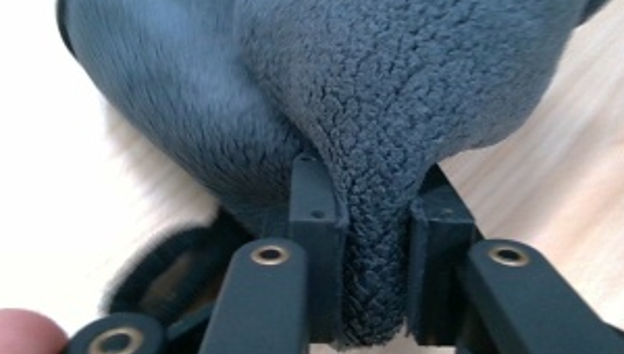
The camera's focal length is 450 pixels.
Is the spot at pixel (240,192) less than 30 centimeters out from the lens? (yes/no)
Yes

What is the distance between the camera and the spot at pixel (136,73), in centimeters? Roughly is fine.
The spot at pixel (136,73) sits about 11 centimeters away.

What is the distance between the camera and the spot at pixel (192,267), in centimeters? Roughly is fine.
Around 11 centimeters.

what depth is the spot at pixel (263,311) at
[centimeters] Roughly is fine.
It's 6 centimeters away.

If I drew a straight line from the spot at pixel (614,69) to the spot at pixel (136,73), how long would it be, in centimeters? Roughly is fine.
I'd say 18 centimeters.

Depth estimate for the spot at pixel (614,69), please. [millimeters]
It's about 177 millimeters away.

